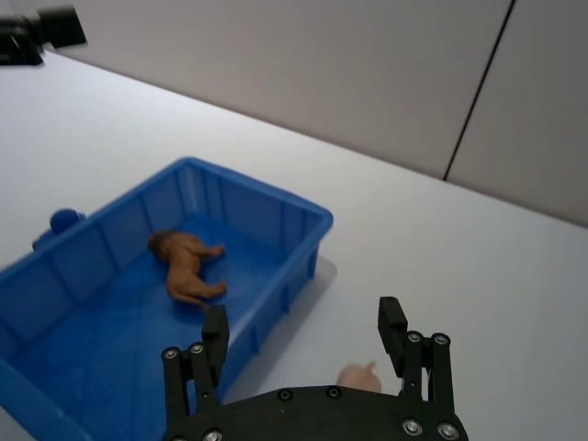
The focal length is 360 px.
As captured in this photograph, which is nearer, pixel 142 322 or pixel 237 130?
pixel 142 322

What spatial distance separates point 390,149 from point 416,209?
11.5 centimetres

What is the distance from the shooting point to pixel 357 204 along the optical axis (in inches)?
17.89

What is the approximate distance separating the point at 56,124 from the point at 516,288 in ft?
2.22

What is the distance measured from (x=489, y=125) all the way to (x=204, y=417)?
45.7 centimetres

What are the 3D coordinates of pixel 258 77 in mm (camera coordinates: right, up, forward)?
(-53, 229, 575)

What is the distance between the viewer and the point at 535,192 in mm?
449

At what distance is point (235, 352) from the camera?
25.9cm

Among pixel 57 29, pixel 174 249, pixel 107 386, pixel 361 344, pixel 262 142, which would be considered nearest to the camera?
pixel 57 29

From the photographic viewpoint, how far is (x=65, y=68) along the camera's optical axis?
2.403ft

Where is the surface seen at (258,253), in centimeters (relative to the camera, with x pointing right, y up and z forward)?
(-3.5, -3.4, 37.8)

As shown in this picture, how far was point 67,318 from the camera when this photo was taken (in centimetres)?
31.0

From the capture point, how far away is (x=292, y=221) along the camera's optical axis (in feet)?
1.14

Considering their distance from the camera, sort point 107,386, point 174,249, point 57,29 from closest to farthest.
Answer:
point 57,29 < point 107,386 < point 174,249

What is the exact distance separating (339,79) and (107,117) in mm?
384

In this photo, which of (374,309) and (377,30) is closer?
(374,309)

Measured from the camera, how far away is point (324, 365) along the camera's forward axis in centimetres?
29.4

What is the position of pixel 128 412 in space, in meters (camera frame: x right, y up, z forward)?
(-0.118, -0.137, 0.257)

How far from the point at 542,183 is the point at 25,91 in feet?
2.77

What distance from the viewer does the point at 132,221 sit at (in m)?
0.34

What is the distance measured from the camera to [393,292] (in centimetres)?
35.3

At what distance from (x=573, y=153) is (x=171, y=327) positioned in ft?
1.52
